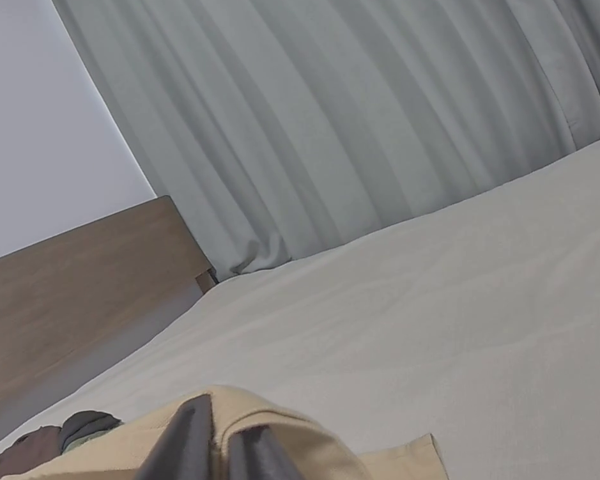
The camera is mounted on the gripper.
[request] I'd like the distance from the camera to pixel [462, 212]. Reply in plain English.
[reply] From the lens, pixel [462, 212] is about 33.4 in away.
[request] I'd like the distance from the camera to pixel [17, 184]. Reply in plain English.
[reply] From the lens, pixel [17, 184] is about 36.0 in away.
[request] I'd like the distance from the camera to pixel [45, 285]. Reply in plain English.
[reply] From the lens, pixel [45, 285] is about 33.9 in away.
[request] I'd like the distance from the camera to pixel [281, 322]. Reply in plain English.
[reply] From the lens, pixel [281, 322] is about 28.4 in away.
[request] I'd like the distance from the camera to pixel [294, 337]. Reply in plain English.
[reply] From the lens, pixel [294, 337] is about 24.5 in away.
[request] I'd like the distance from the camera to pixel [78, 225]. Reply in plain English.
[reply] From the lens, pixel [78, 225] is about 40.6 in away.
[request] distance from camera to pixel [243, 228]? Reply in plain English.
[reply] From the viewpoint of this photo, pixel [243, 228] is 51.1 in away.
